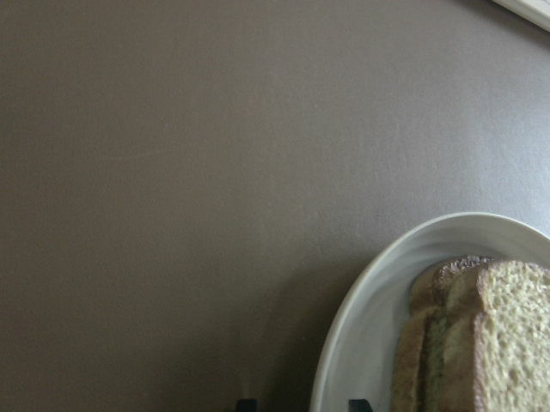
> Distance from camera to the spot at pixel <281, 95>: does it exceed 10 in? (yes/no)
No.
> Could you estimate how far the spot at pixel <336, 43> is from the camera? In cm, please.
Around 22.4 cm.
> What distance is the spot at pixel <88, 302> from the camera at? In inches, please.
About 5.7 in from the camera.
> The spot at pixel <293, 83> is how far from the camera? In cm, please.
Roughly 20.6 cm from the viewpoint.
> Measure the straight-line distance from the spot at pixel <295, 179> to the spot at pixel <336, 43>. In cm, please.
About 8.9 cm apart.
